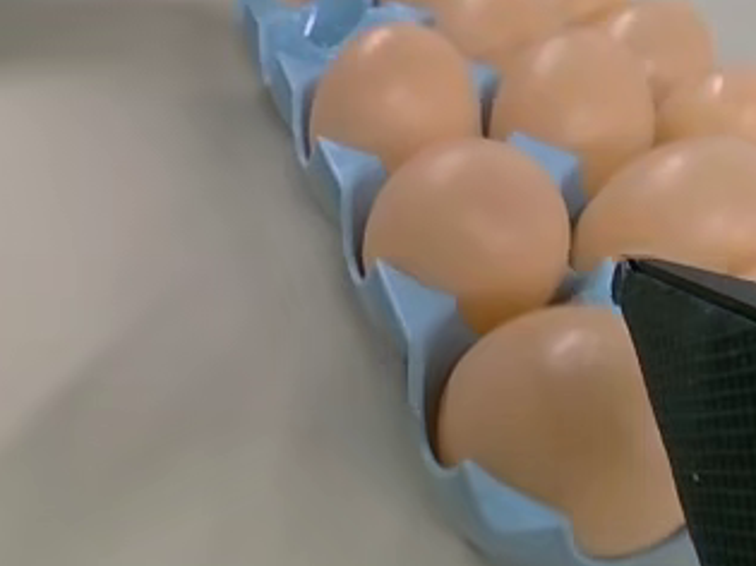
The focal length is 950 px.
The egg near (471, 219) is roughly 0.038 metres across.
